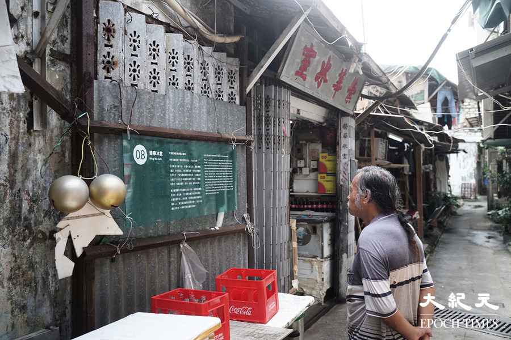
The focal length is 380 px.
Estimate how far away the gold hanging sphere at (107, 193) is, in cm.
243.4
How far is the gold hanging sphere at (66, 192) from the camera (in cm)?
220.9
